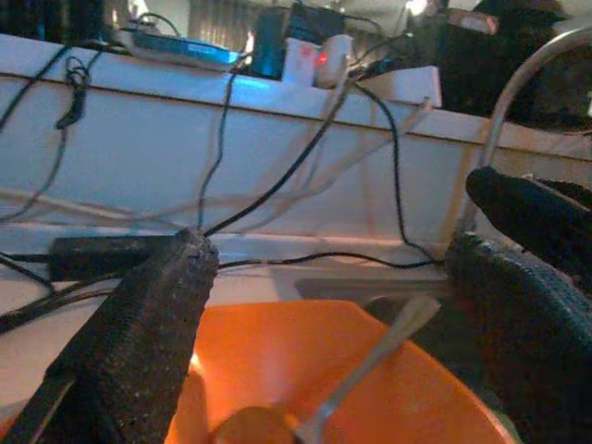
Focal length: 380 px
- distance from camera to the metal spoon at column 357, row 375?
a: 36 centimetres
b: 24 centimetres
- b
- Which of the point at column 145, row 364 and the point at column 506, row 191 is at the greater distance from the camera?
a: the point at column 145, row 364
b: the point at column 506, row 191
- b
- What depth does the camera see the point at column 529, row 357 at?
a: 7 centimetres
b: 15 centimetres
- a
- Which sits in front relative to the camera, the point at column 322, row 228 or the point at column 23, row 285?
a: the point at column 322, row 228
b: the point at column 23, row 285
- b
- In terms of distance from the camera, does the point at column 168, row 115 exceed the point at column 337, row 20?
a: No
b: Yes
- a
- Work out how far the point at column 168, row 115 is from the point at column 337, row 20.
a: 14 centimetres
b: 46 centimetres
c: 26 centimetres
d: 81 centimetres
- c
